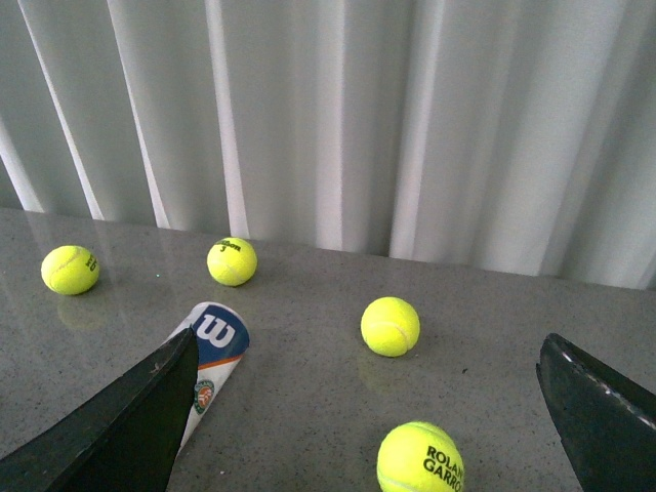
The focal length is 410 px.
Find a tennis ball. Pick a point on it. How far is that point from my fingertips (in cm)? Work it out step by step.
Where the fingertips would meet: at (360, 342), depth ≈ 10.0 cm
Tennis ball: at (420, 460), depth ≈ 29.9 cm
Forward = object depth - fingertip depth = 29.9 - 10.0 = 19.9 cm
Right of the fingertips ≈ 6.0 cm
Down from the fingertips ≈ 13.2 cm
Distance = sqrt(forward^2 + right^2 + down^2) = sqrt(19.9^2 + 6.0^2 + 13.2^2) = 24.6 cm
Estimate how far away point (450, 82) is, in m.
0.52
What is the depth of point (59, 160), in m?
0.72
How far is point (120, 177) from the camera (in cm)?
71.8
